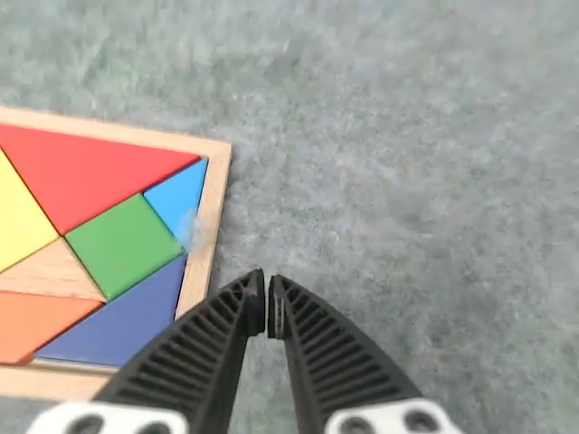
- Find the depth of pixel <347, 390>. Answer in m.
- 0.083 meters
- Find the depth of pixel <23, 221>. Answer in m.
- 0.171 meters
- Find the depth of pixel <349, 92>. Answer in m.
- 0.226 meters
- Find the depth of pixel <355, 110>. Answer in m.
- 0.221 meters
